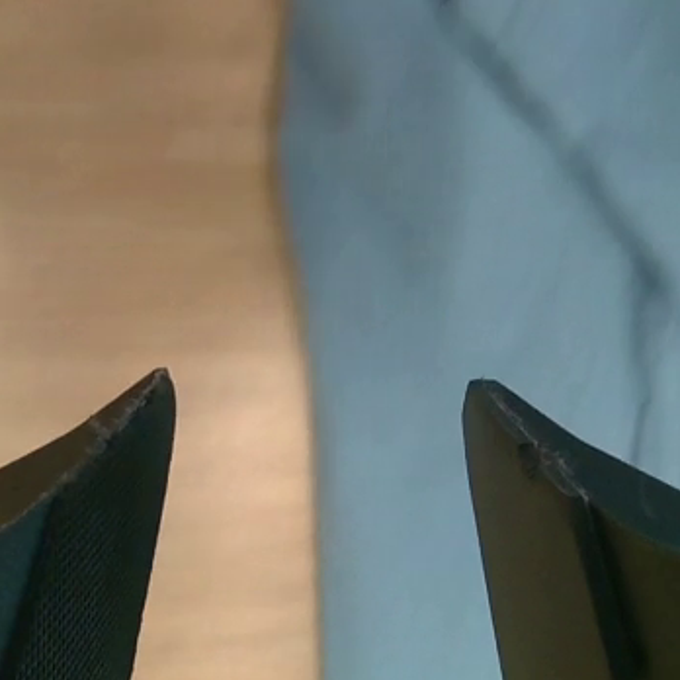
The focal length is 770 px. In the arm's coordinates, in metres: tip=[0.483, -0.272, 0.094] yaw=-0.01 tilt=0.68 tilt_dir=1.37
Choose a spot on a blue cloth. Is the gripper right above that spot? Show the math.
Blue cloth: at (624, 112)
Going straight down, the gripper lands at: (288, 302)
Error right in the picture ≈ 0.096 m
Error up in the picture ≈ 0.054 m
Picture right, in the arm's axes = (cos(yaw), sin(yaw)) = (cos(-0.01), sin(-0.01)) = (1.000, -0.010)
Picture up, in the arm's axes = (-sin(yaw), cos(yaw)) = (0.010, 1.000)
Move = error right * picture right + error up * picture up = 0.096 * (1.000, -0.010) + 0.054 * (0.010, 1.000) = (0.097, 0.053) m
Target = tip + move = (0.483, -0.272) + (0.097, 0.053) = (0.580, -0.219) m
Length of the move = sqrt(0.097^2 + 0.053^2) = 0.111 m
Lined up (within 0.02 m)? 0.111 >= 0.02, so no
